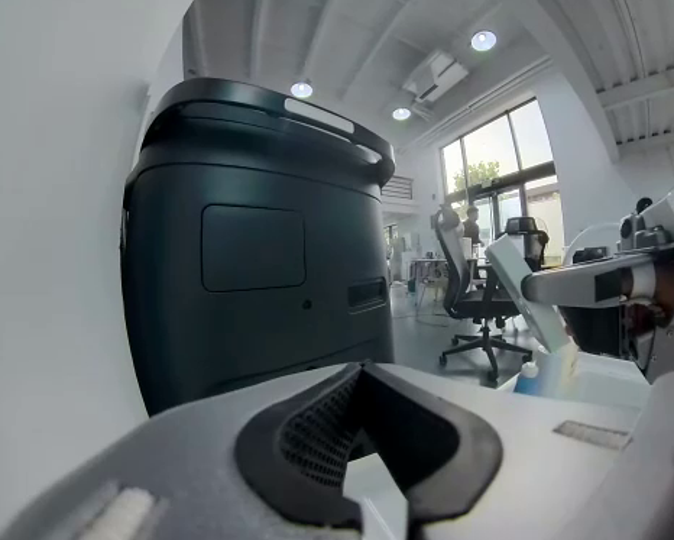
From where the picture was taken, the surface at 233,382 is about 0.293 metres away.
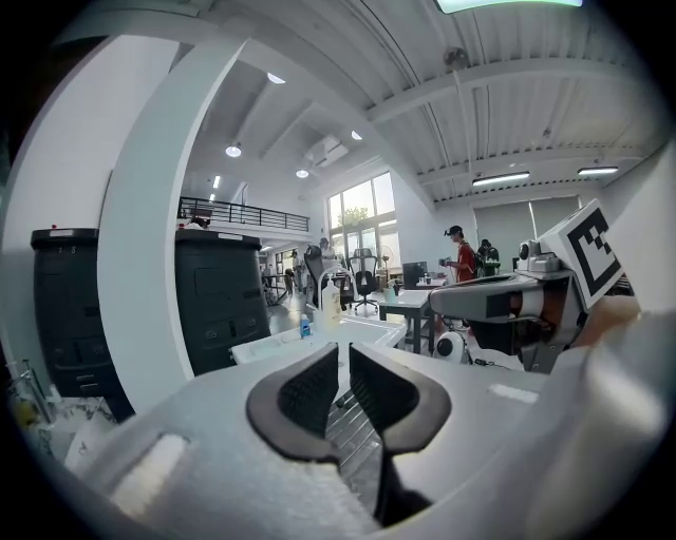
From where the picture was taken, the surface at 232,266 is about 0.732 metres away.
